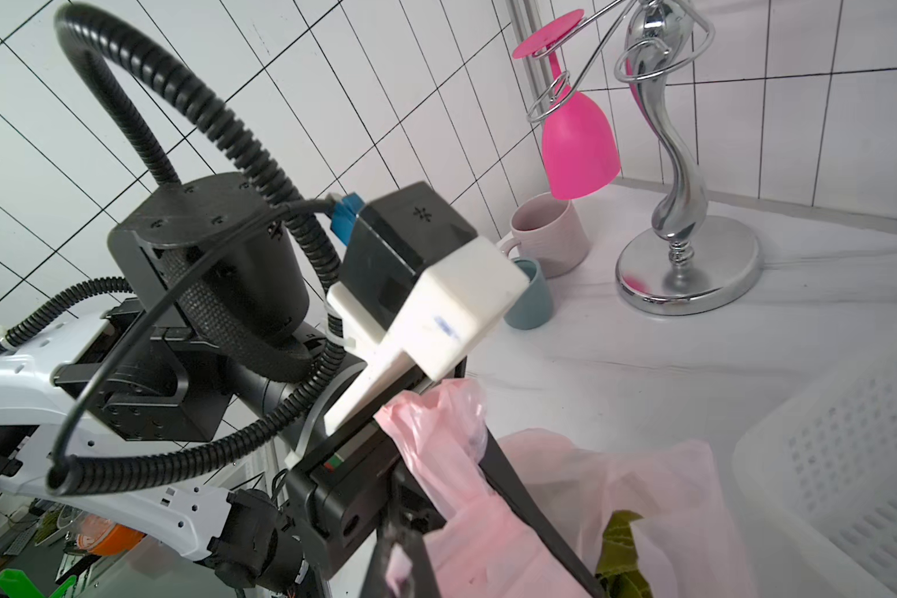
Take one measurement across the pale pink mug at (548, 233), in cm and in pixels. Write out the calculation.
Physical size ≈ 12.5 cm
Opposite edges: (513, 214), (587, 254)
Size in the image = √((587 - 513)² + (254 - 214)²) = 84 px
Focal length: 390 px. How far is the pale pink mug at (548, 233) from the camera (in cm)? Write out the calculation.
Depth = focal length · physical size / size in the image = 390 · 12.5 / 84 = 58.0 cm
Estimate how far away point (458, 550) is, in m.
0.12
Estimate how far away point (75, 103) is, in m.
0.46
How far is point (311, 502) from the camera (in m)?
0.14
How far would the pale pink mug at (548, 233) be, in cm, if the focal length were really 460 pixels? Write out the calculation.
Depth = focal length · physical size / size in the image = 460 · 12.5 / 84 = 68.5 cm
